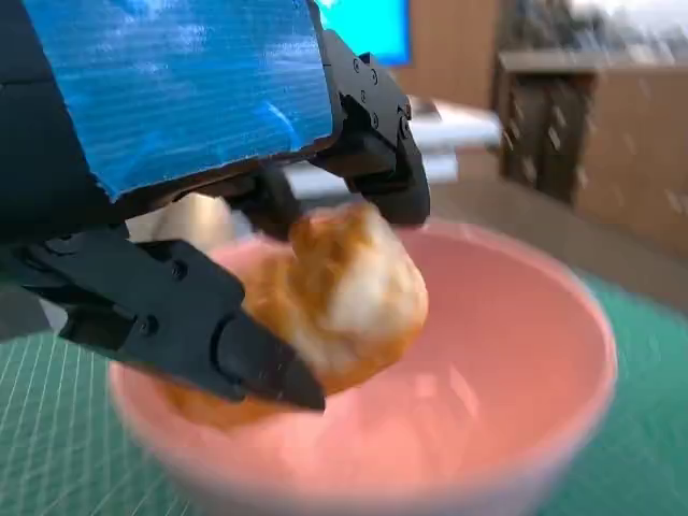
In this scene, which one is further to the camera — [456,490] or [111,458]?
[111,458]

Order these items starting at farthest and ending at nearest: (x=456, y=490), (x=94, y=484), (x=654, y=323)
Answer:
(x=654, y=323), (x=94, y=484), (x=456, y=490)

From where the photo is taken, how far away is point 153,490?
0.684 ft

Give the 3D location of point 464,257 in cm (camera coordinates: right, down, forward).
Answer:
(7.3, -0.2, 25.3)

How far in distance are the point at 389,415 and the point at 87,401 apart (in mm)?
192

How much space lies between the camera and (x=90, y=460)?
22.6 cm

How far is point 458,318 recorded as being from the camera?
25.5 centimetres

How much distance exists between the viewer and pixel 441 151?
977 millimetres

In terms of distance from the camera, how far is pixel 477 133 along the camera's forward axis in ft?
3.188

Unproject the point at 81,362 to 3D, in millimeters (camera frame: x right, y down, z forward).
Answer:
(-191, 75, 305)

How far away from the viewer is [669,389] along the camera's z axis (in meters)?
0.257

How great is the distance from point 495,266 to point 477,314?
0.099 feet

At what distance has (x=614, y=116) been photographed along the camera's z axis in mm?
1880

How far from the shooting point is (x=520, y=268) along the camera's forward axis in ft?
0.758

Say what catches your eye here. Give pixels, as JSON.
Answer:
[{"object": "bread roll", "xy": [349, 296]}]

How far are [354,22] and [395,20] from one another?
0.363ft

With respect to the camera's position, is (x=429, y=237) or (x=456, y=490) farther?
(x=429, y=237)

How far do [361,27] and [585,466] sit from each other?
113.2cm
